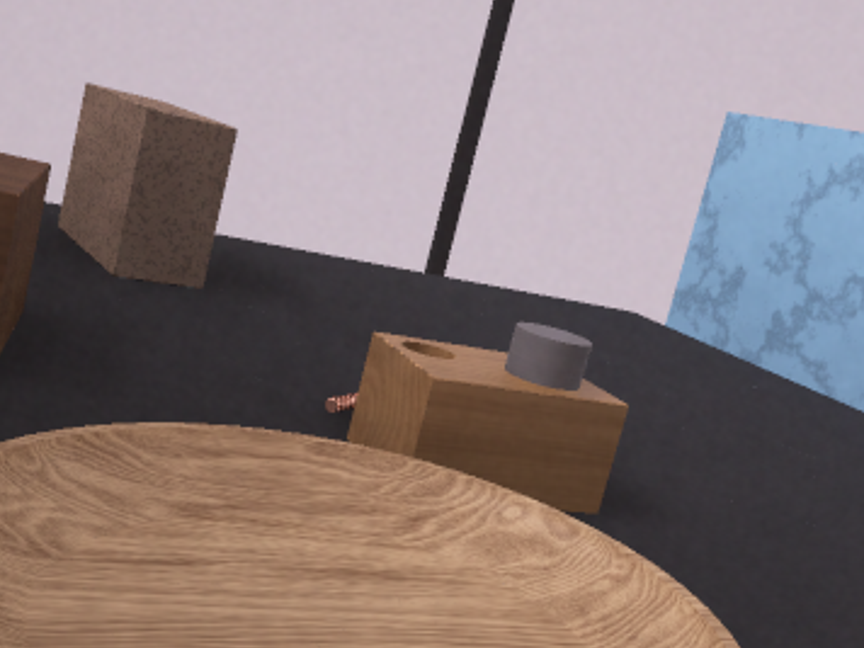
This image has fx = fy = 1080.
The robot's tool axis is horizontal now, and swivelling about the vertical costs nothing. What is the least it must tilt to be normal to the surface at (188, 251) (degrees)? 0°.
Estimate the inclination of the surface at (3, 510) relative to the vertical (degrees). 60°.
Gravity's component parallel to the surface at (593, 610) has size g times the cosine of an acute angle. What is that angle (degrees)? 67°.
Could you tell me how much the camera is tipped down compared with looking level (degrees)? 10°.
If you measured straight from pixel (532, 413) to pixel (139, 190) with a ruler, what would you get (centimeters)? 31 centimeters.
